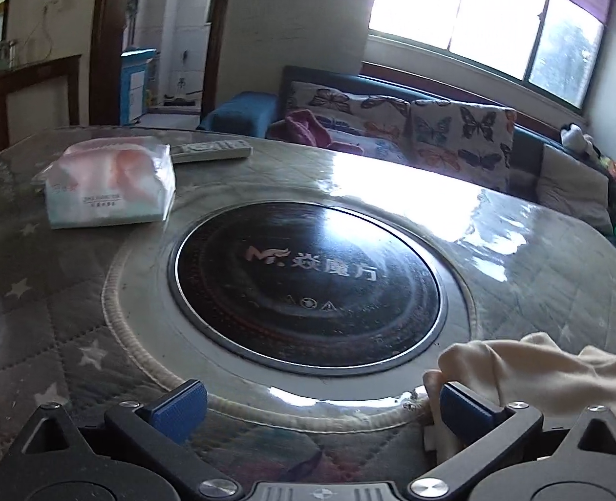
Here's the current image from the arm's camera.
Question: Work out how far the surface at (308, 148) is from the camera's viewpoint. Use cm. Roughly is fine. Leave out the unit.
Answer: 58

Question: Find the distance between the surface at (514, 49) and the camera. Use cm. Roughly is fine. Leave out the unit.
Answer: 222

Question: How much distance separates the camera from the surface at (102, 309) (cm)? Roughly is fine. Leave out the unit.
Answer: 22

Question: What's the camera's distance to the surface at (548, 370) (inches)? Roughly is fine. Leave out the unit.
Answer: 8

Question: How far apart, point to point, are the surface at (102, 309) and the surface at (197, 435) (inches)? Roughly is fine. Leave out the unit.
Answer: 5

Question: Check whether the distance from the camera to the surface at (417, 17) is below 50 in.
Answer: nope

